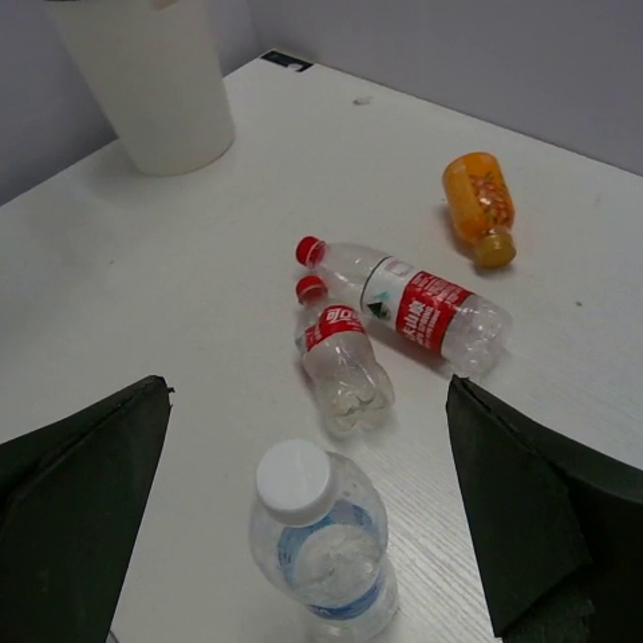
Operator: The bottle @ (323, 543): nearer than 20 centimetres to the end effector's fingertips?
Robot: Yes
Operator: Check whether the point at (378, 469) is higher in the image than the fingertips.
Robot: No
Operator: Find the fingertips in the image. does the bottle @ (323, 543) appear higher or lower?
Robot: Lower
